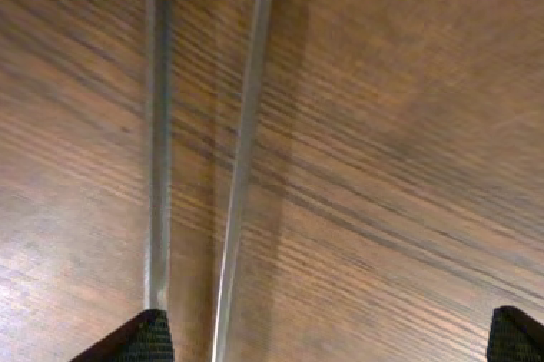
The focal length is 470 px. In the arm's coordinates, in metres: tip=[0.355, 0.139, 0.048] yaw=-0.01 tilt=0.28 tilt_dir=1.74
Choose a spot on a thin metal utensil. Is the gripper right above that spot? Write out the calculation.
Thin metal utensil: pixel (219, 361)
Spot straight below the gripper: (340, 238)
Offset right in the picture ~ -0.043 m
Offset up in the picture ~ -0.047 m
Picture right, in the arm's axes = (cos(yaw), sin(yaw)) = (cos(-0.01), sin(-0.01)) = (1.000, -0.010)
Picture up, in the arm's axes = (-sin(yaw), cos(yaw)) = (0.010, 1.000)
Move = offset right * picture right + offset up * picture up = -0.043 * (1.000, -0.010) + (-0.047) * (0.010, 1.000) = (-0.043, -0.047) m
Goal = tip + move = (0.355, 0.139) + (-0.043, -0.047) = (0.312, 0.092) m
Length of the move = sqrt((-0.043)**2 + (-0.047)**2) = 0.064 m
Lined up (within 0.02 m)? 0.064 >= 0.02, so no
